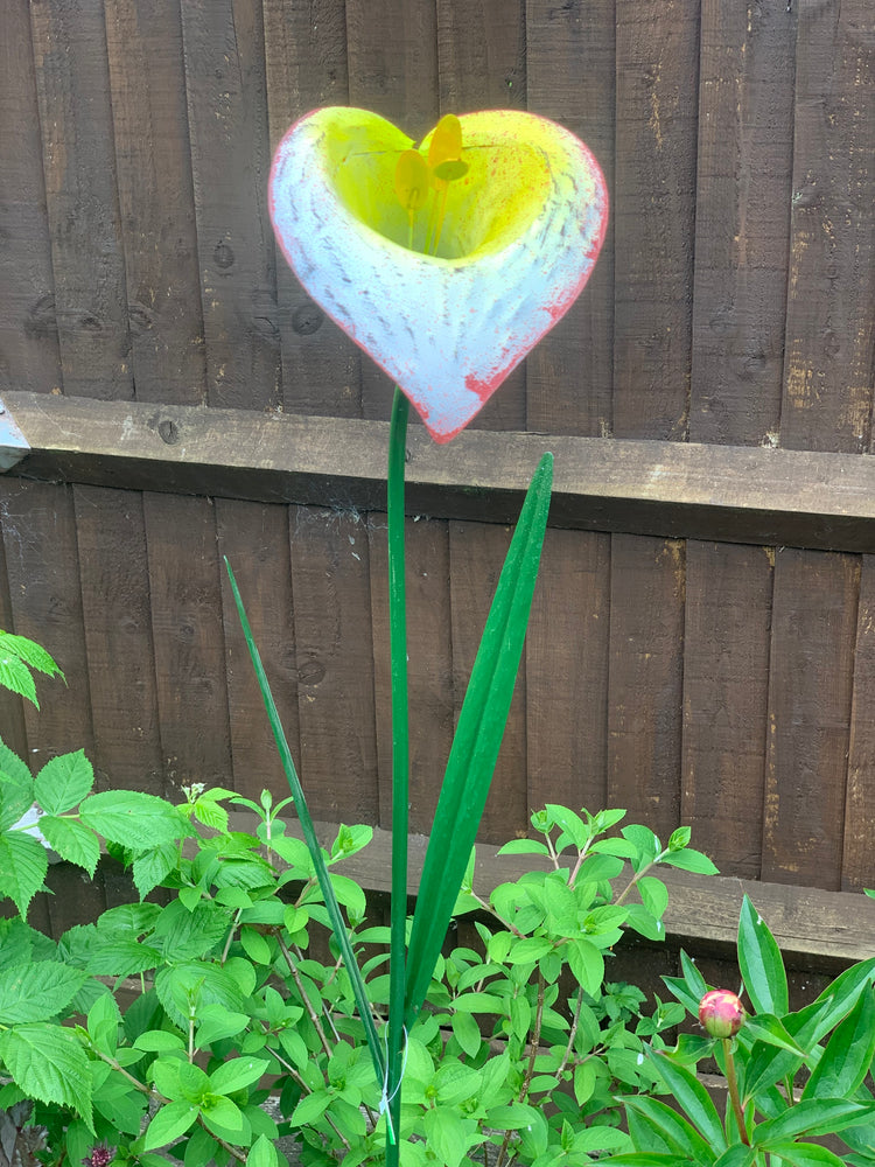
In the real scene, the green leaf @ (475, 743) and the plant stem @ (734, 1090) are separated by 1.1 ft, point to point.
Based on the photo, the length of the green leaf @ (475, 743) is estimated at 1.4 ft.
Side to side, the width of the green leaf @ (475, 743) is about 0.1 ft.
